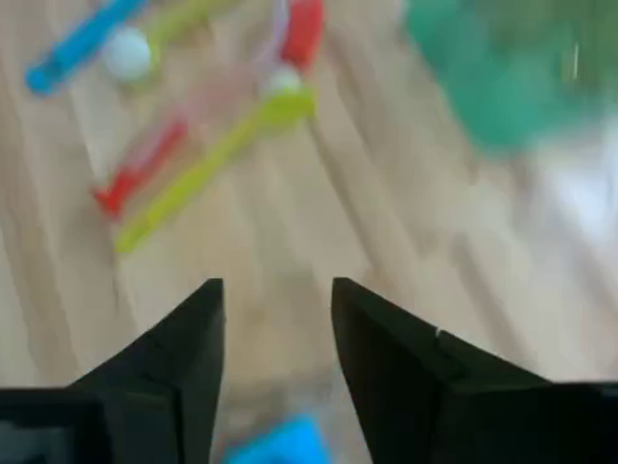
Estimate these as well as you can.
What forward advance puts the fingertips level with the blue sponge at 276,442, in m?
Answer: 0.114m
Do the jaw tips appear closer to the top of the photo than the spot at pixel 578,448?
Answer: yes
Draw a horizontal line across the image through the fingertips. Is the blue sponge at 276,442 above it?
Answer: no
